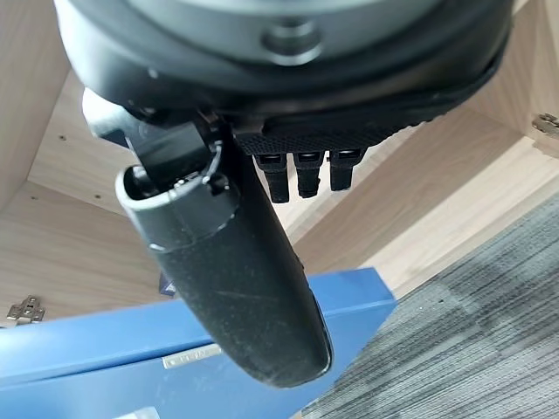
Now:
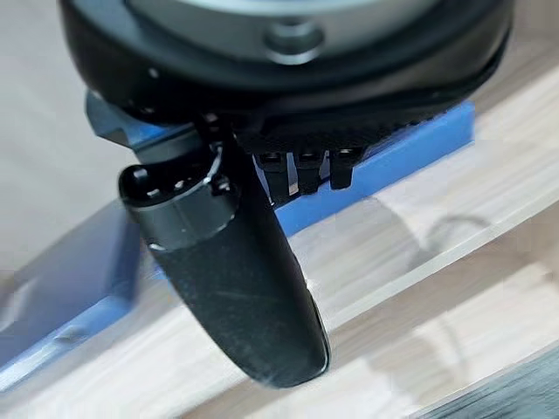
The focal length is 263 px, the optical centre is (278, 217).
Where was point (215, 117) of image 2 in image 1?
on the gripper
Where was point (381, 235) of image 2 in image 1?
hidden
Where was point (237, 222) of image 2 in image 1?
on the gripper
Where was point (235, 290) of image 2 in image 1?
on the gripper
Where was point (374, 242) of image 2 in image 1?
hidden
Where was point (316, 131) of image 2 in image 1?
on the gripper
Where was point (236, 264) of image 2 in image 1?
on the gripper
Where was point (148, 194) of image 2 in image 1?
on the gripper
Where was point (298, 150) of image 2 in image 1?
on the gripper
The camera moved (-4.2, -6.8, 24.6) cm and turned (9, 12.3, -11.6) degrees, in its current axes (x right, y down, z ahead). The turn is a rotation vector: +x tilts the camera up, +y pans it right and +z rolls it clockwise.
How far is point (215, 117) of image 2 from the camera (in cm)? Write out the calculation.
Same point in image 1: it moves with the camera, so can't triangulate
Depth ≈ 5.7 cm
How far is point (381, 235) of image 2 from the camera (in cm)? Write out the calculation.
Same point in image 1: hidden, so can't triangulate
Depth ≈ 18.4 cm
